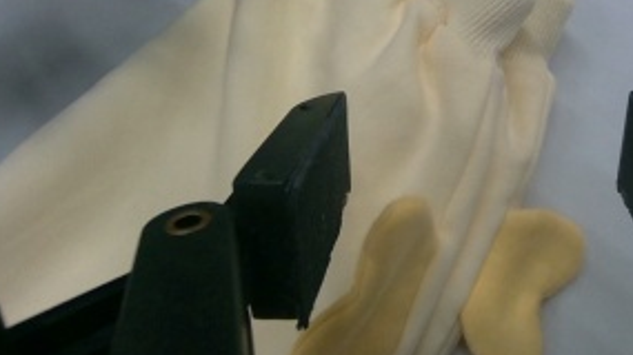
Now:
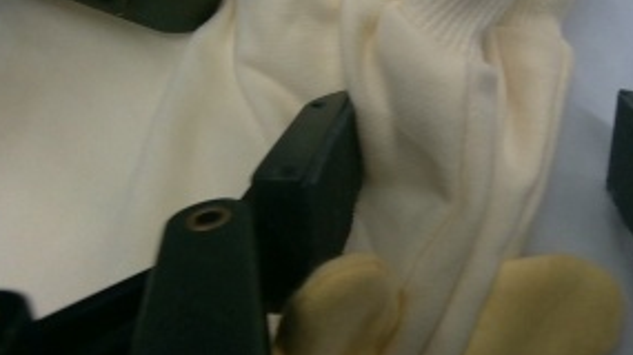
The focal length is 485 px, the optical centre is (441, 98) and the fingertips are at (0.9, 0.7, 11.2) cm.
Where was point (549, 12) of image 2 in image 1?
[538, 52]
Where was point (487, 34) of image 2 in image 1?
[500, 55]
